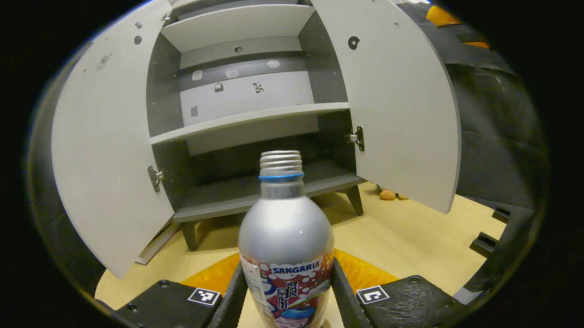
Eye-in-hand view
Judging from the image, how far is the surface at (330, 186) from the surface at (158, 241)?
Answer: 19.9 in
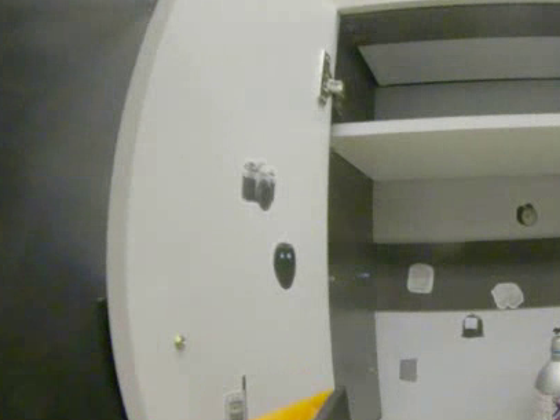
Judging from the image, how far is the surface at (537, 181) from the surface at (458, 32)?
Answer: 10.8 in
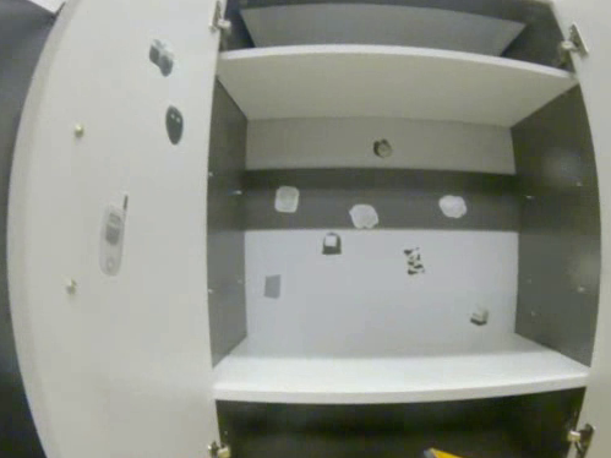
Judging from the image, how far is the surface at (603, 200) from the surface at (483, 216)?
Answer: 10.7 in
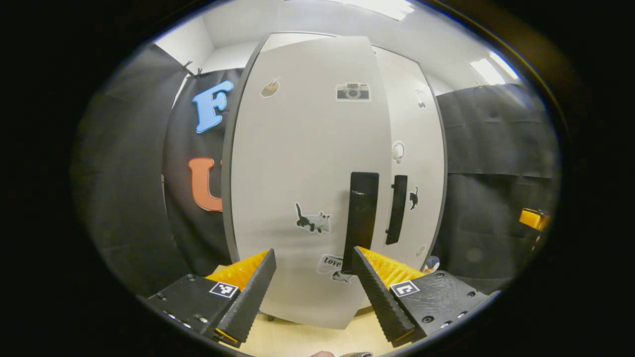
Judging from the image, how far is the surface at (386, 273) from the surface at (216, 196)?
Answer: 34.3 in
